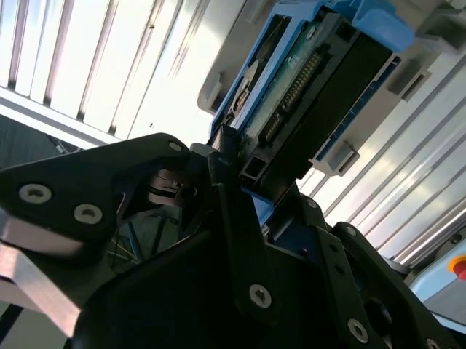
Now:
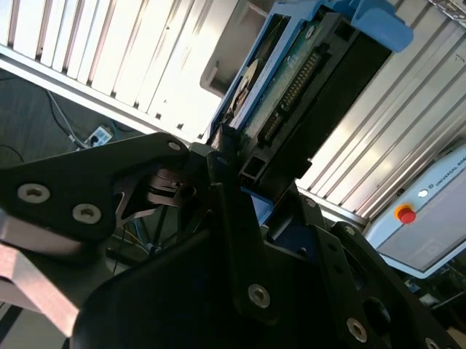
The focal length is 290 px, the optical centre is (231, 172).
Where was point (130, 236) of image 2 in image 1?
[125, 252]
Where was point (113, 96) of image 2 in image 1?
[80, 118]
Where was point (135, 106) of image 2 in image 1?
[111, 132]
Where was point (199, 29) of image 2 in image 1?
[196, 28]
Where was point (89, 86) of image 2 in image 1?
[47, 105]
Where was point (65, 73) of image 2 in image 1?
[13, 88]
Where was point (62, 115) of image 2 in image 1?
hidden
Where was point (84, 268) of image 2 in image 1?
on the gripper
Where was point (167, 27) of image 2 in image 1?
[152, 26]
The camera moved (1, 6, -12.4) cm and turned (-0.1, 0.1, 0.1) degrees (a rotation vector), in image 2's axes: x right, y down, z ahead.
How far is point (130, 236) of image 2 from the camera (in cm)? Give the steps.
In image 1: (125, 252)
Lens distortion: small
Corrected for the turn = (125, 252) rotated by (0.1, -0.1, -0.1) degrees = (125, 252)
Parallax in y = 252 − 236 = 16 px
Pixels from centre = 252 − 172 = 80 px
Depth = (focal length × move down − pixels from centre × move ahead) / parallax = (290 × 6 − 80 × (-12.4)) / 16 = (1740 − (-992)) / 16 = 2732 / 16 = 170.8 cm
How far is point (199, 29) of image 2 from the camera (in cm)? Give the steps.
In image 1: (196, 28)
Lens distortion: small
Corrected for the turn = (196, 28) rotated by (0.1, -0.1, -0.1) degrees = (195, 27)
Parallax in x = 195 − 199 = -4 px, too small to triangulate
Estimated depth ≈ 42.6 cm
